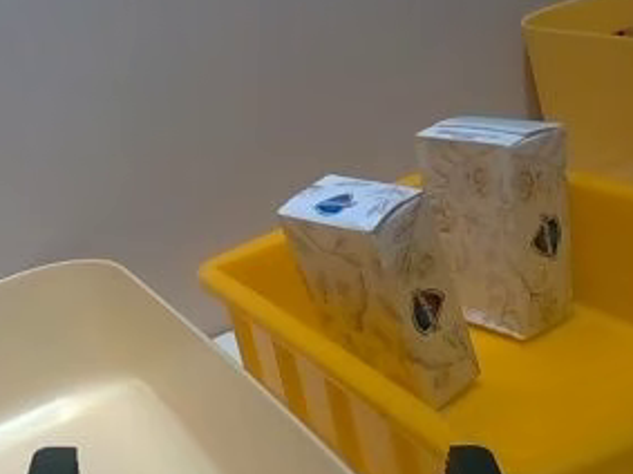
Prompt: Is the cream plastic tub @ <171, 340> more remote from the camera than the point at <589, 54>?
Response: No

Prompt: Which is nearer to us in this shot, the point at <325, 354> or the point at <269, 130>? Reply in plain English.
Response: Between the point at <269, 130> and the point at <325, 354>, the nearer to the camera turns out to be the point at <325, 354>.

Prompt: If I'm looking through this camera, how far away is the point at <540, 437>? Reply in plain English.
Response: The depth of the point at <540, 437> is 36.7 centimetres.

